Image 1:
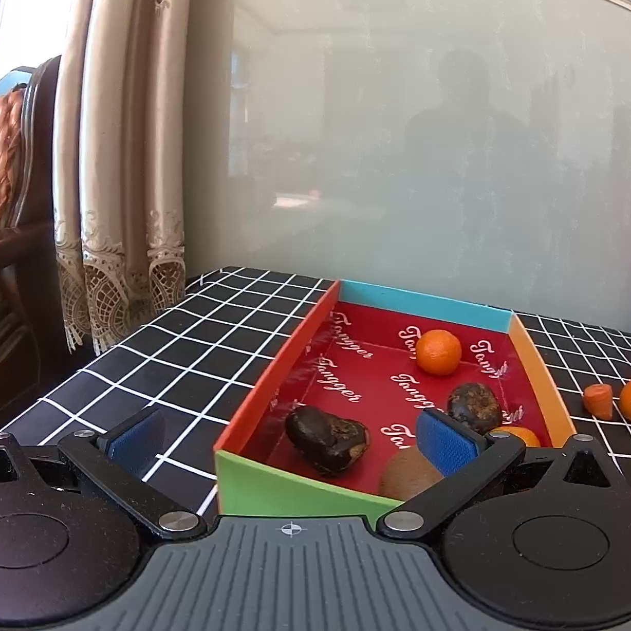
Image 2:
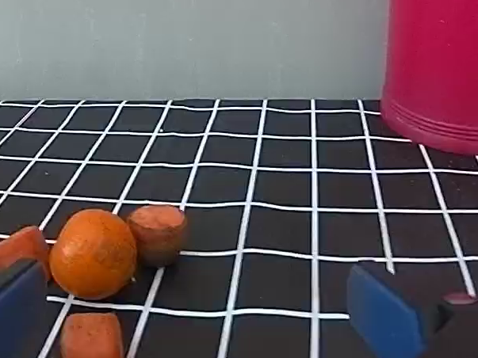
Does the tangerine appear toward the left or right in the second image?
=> left
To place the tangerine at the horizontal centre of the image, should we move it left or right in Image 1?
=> left
